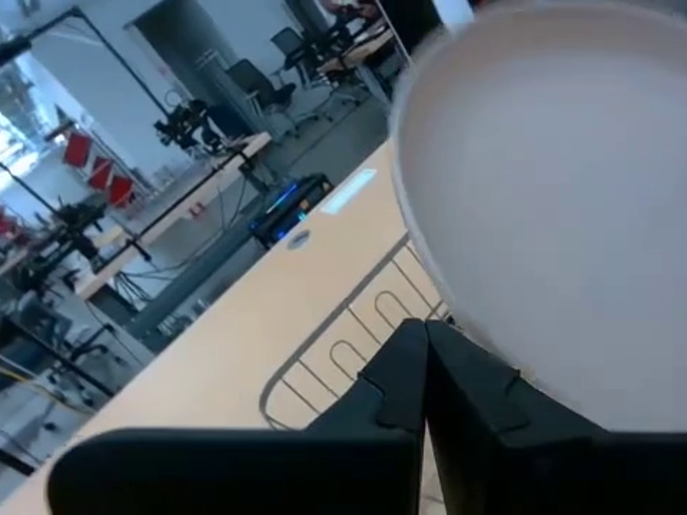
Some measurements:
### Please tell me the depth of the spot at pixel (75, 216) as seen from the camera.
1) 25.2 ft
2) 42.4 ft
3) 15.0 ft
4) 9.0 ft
4

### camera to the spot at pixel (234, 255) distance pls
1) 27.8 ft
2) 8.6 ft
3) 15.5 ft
2

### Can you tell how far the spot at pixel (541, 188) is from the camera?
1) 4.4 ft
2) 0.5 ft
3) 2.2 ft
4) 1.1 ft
2

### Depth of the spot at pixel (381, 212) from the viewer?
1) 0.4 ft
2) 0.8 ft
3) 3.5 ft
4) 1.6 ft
3

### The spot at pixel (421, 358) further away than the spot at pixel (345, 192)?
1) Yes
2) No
2

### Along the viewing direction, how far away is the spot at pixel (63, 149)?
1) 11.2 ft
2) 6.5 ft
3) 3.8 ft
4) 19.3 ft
1

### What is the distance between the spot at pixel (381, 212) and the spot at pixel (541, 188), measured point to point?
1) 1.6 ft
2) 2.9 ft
2

